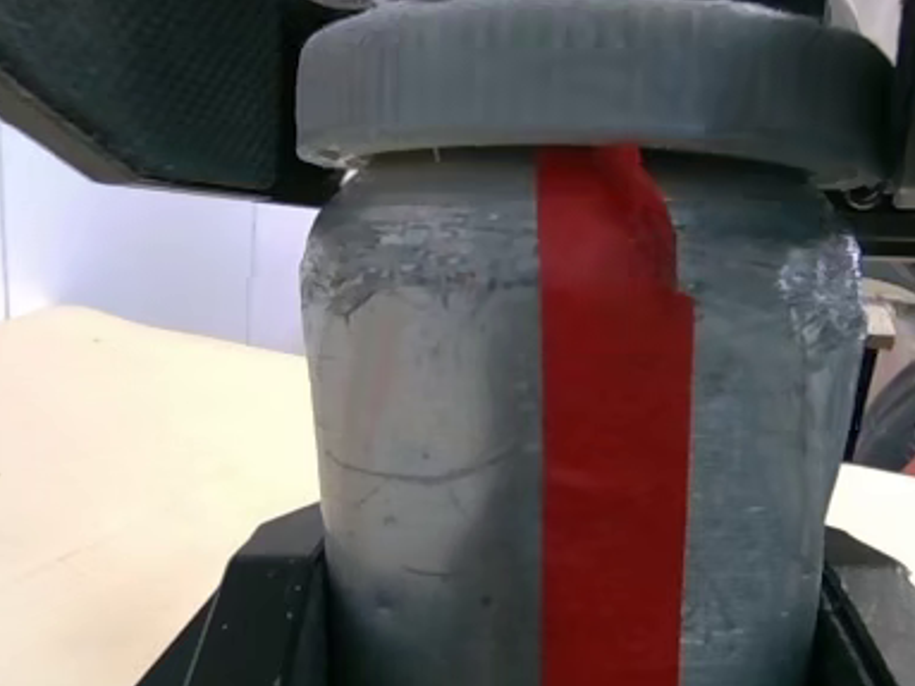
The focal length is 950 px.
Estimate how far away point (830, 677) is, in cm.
7.0
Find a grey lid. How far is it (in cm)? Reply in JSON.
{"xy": [596, 101], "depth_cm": 6.0}
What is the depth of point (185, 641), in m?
0.071
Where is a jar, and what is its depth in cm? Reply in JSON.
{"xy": [572, 589], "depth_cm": 6.5}
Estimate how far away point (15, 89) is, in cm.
6.5
